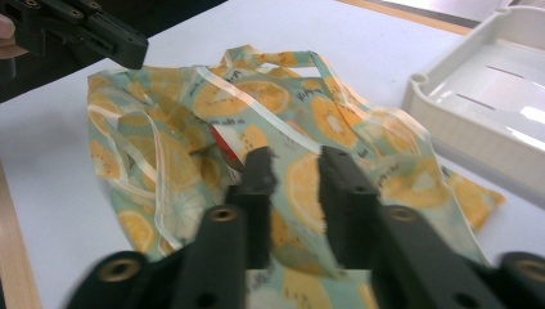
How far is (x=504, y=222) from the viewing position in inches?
7.90

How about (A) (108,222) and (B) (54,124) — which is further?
(B) (54,124)

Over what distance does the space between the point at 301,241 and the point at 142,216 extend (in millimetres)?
136

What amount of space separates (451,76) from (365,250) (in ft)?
0.972

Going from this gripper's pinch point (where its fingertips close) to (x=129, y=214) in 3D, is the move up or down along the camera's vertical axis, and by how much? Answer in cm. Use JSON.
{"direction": "down", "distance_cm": 4.2}

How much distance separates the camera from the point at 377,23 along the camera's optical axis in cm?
39.2

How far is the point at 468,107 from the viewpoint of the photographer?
269mm

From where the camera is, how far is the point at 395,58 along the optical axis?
0.337 m

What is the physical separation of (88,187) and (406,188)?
27.5 centimetres

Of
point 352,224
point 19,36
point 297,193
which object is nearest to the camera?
point 352,224

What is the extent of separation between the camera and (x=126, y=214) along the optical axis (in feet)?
0.735

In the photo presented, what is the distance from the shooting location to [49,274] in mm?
211

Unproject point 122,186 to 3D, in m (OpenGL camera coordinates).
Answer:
(-0.123, -0.026, -0.228)

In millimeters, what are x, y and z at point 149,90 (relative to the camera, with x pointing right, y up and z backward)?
(-108, 56, -245)

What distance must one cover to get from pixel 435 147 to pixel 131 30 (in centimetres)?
26.5

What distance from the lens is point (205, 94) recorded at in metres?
0.204

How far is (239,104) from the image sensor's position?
192 mm

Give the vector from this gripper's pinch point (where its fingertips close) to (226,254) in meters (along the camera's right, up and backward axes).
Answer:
(-0.018, -0.014, 0.055)

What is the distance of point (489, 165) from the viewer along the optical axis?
223mm

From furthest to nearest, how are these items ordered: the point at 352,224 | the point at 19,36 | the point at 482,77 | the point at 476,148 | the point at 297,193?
the point at 482,77 > the point at 476,148 > the point at 19,36 > the point at 297,193 > the point at 352,224

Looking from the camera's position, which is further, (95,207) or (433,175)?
(95,207)

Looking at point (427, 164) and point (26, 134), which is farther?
point (26, 134)

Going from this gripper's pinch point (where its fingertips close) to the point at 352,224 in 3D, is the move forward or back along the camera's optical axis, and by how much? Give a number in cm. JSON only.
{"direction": "back", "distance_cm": 3.5}

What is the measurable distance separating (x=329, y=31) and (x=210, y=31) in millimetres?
184

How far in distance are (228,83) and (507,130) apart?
0.249 m

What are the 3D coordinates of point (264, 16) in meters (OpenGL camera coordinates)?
(-0.013, 0.222, -0.448)

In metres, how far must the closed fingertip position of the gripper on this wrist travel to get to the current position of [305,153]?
0.062
